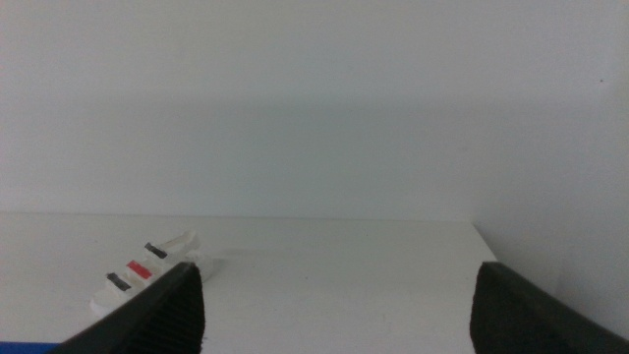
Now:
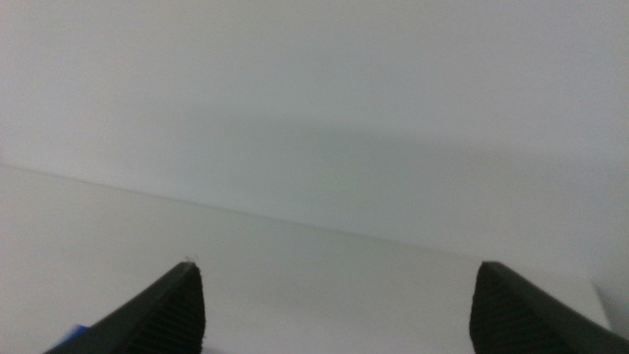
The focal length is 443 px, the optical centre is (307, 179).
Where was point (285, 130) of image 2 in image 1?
[142, 116]
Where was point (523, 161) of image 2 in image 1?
[370, 112]
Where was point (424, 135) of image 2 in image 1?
[279, 101]
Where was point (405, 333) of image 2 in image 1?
[287, 281]
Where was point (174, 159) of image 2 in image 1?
[21, 171]
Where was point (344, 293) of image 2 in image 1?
[224, 262]
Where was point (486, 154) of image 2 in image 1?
[337, 111]
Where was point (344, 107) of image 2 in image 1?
[199, 84]
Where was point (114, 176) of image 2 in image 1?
out of view
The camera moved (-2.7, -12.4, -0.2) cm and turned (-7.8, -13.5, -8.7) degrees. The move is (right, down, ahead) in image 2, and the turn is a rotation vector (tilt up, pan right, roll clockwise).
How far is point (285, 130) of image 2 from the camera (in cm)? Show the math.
Match in image 1: (142, 116)
Lens distortion: small
With the camera's turn undone = (142, 116) rotated by (7.8, 13.5, 8.7) degrees = (265, 42)
Disparity in y = 42 - 130 = -88 px
Pixels from centre = 42 - 179 = -137 px
Depth = (focal length * move down - pixels from centre * move ahead) / disparity = (443 * (-12.4) - (-137) * (-0.2)) / (-88) = (-5493.2 - 27.4) / (-88) = -5520.6 / (-88) = 62.7 cm
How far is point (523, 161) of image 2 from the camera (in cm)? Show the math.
Match in image 1: (370, 112)
Lens distortion: small
With the camera's turn undone = (370, 112) rotated by (7.8, 13.5, 8.7) degrees = (501, 62)
Disparity in y = 62 - 161 = -99 px
Pixels from centre = 62 - 179 = -117 px
Depth = (focal length * move down - pixels from centre * move ahead) / disparity = (443 * (-12.4) - (-117) * (-0.2)) / (-99) = (-5493.2 - 23.4) / (-99) = -5516.6 / (-99) = 55.7 cm
